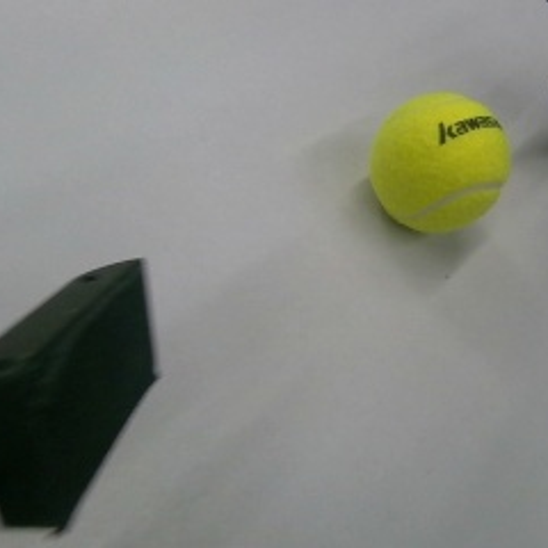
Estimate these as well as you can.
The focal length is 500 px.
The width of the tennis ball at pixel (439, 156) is 2.5 inches.
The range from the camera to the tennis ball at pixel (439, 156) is 8.2 inches.
